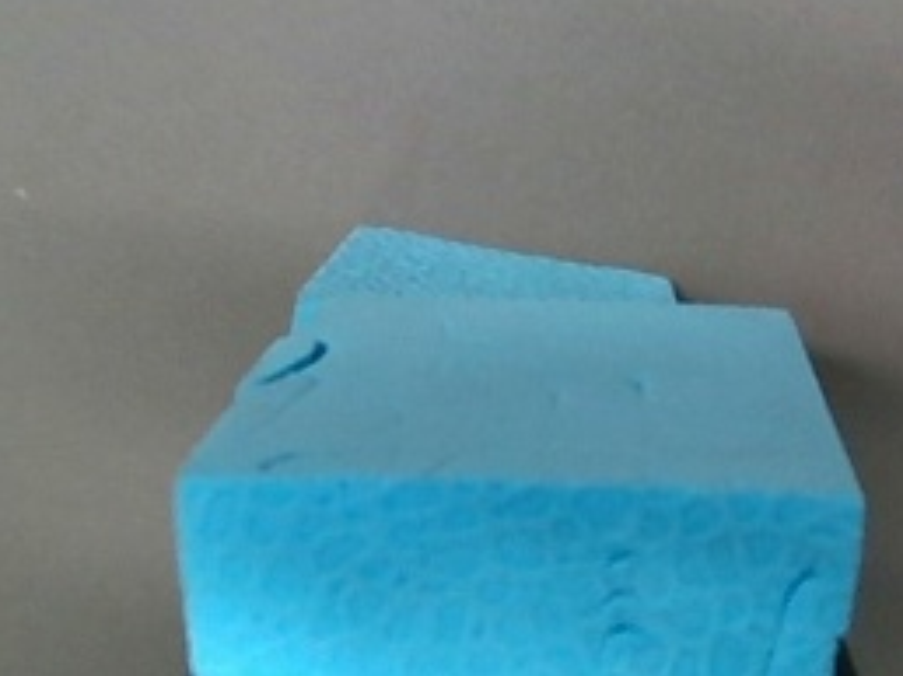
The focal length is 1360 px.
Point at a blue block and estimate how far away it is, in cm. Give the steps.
Position in the image: (523, 551)
Edges: (190, 632), (841, 632)
Span in the image = 841 − 190 = 651 px
Real span ≈ 6.2 cm
Depth = focal length × real span ÷ span in the image = 1360 × 6.2 ÷ 651 = 13.0 cm
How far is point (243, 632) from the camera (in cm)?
12.8
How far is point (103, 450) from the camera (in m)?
0.253
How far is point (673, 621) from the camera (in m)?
0.130
